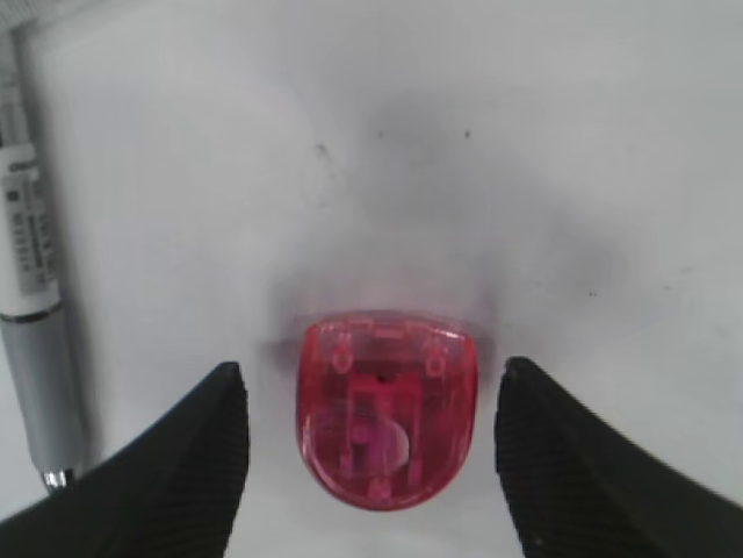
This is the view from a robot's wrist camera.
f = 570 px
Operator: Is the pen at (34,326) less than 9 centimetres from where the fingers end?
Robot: yes
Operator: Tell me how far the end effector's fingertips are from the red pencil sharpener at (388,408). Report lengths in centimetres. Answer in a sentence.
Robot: The gap from the gripper tips to the red pencil sharpener at (388,408) is around 0.9 centimetres.
